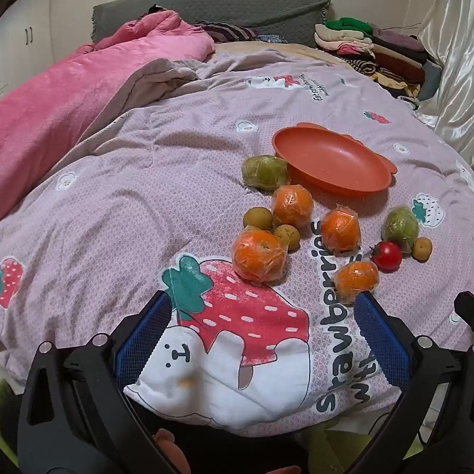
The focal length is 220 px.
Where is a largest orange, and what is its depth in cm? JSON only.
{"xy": [258, 254], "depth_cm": 16.5}
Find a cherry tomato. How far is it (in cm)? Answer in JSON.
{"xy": [385, 255], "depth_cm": 19.3}
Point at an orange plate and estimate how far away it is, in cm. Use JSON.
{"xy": [337, 163], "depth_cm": 27.9}
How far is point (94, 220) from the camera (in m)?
0.17
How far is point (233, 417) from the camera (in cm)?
11.7
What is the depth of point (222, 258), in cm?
18.5
